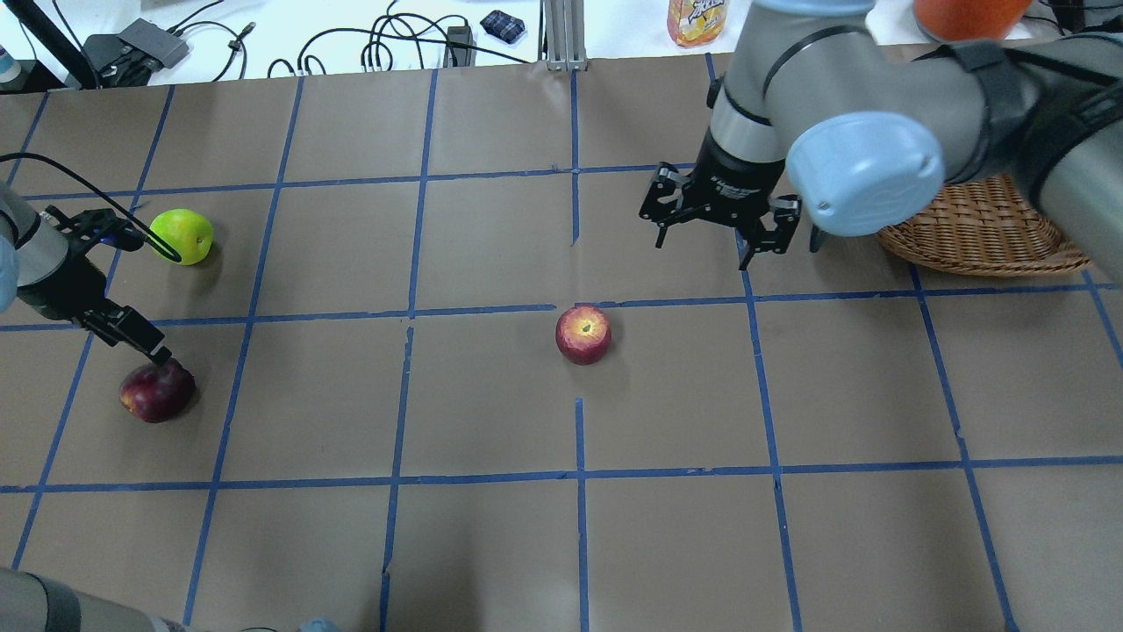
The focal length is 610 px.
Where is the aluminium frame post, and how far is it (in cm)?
(564, 19), 97.2 cm
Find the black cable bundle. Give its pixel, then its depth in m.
(414, 29), 1.219 m
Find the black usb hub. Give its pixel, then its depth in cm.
(130, 57), 122.9 cm
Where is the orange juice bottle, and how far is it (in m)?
(690, 23), 1.143 m
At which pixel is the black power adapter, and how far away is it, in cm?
(453, 56), 116.1 cm
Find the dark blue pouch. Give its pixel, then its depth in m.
(510, 29), 1.204 m
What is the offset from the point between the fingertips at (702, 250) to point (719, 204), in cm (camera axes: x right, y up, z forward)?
-1.1, 2.9, -12.0
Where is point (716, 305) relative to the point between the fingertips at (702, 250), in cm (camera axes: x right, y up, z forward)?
6.5, -5.6, 20.2
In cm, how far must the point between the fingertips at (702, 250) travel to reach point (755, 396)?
25.5
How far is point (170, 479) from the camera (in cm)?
80.7
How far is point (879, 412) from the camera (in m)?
0.799
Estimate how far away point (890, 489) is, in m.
0.762
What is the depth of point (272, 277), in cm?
93.7
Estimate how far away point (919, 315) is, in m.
0.848
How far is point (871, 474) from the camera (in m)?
0.768
